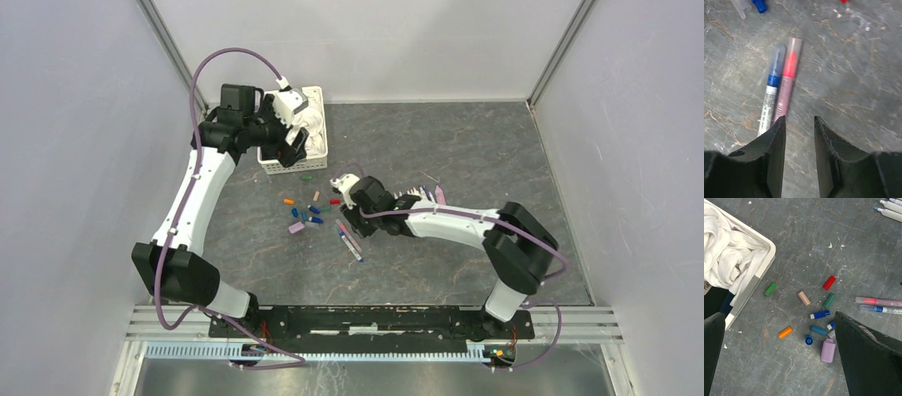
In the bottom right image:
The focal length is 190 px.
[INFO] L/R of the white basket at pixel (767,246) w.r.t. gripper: left
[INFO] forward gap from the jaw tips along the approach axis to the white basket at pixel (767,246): 7.8in
